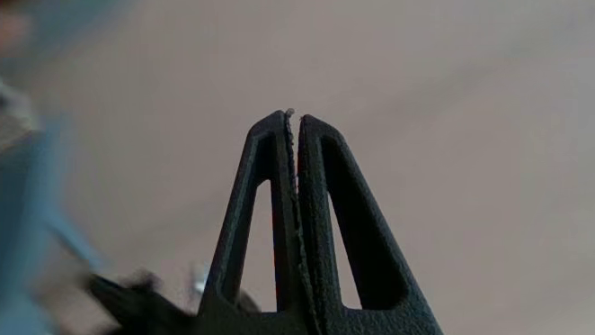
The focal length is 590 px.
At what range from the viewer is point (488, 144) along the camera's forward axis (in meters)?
1.35

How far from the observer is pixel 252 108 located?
1206 millimetres

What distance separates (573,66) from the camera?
132.4 centimetres

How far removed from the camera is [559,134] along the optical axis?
1370 mm
